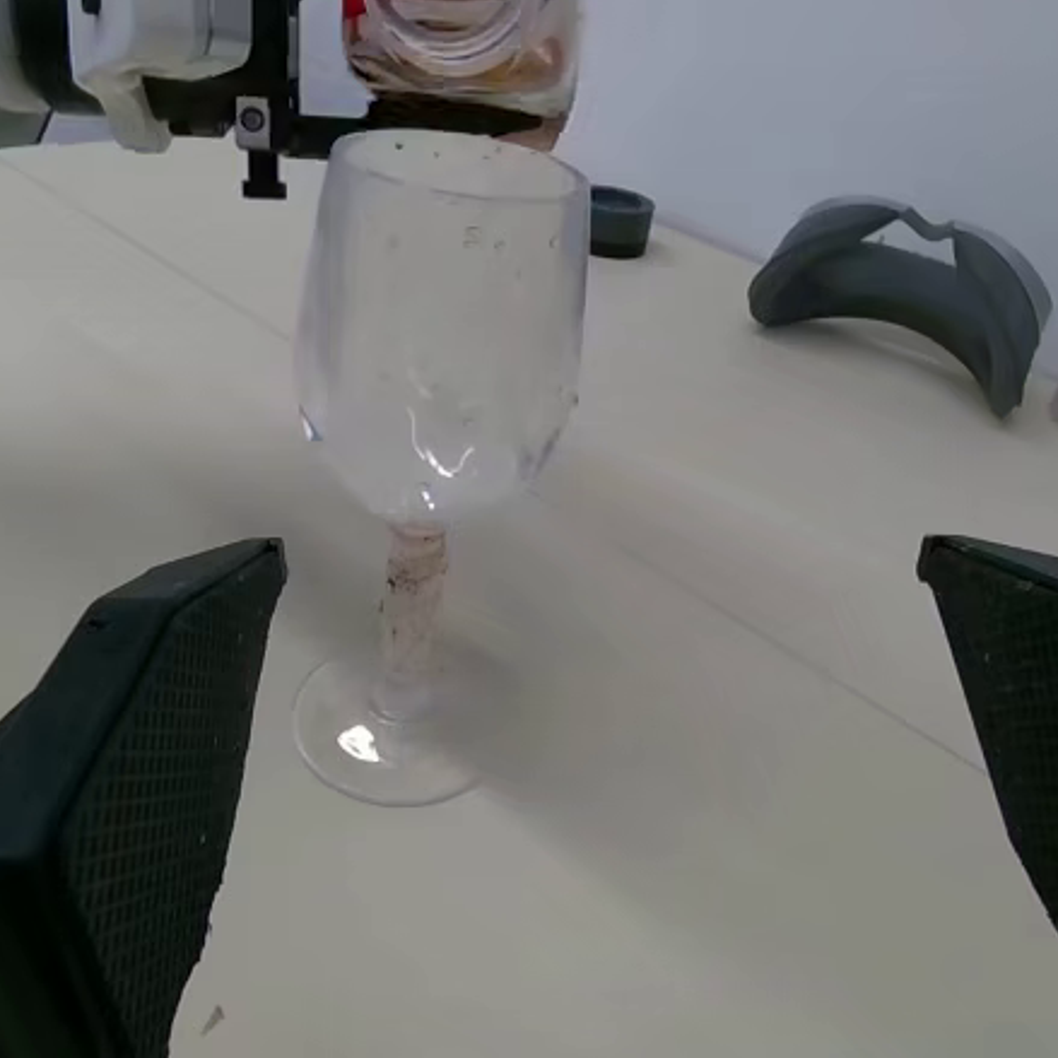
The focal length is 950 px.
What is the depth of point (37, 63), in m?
0.246
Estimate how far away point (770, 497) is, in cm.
43.3
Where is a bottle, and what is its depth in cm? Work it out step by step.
Location: (485, 27)
Edge pixels: (345, 25), (579, 25)
Size in the image = 579 - 345 = 234 px
Real size ≈ 5.3 cm
Distance from the camera = focal length · real size / size in the image = 950 · 5.3 / 234 = 21.5 cm
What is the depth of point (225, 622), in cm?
8.5
